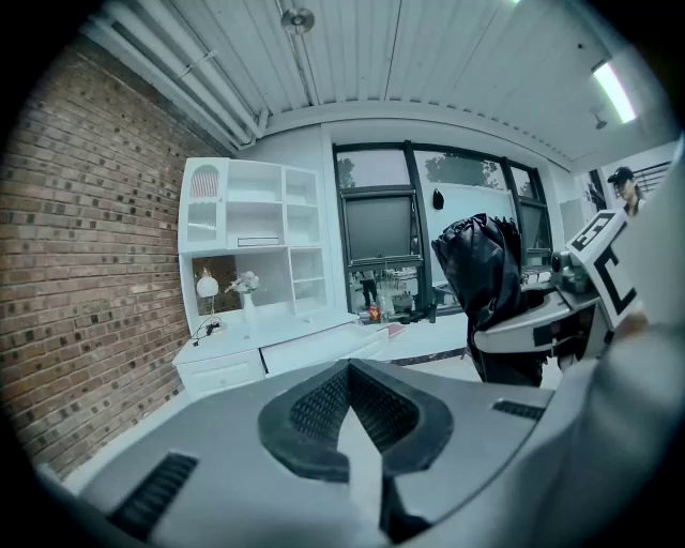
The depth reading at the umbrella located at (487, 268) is 0.1 m.
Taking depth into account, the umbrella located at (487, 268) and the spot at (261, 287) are 1.7 m apart.
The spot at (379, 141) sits 1.6 m from the camera.
